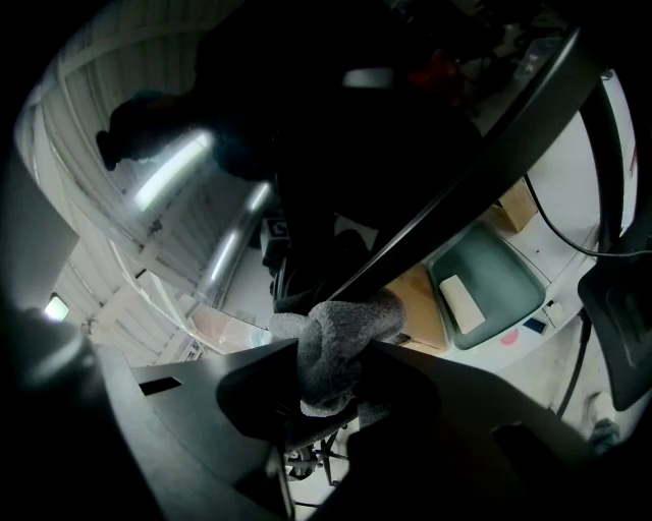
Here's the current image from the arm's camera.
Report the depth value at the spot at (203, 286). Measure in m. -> I'd estimate 2.81m.
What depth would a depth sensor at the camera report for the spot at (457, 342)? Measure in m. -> It's roughly 0.29m from the lens.
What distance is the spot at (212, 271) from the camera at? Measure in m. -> The depth is 2.98m.
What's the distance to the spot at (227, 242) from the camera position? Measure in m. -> It's roughly 3.32m from the lens.
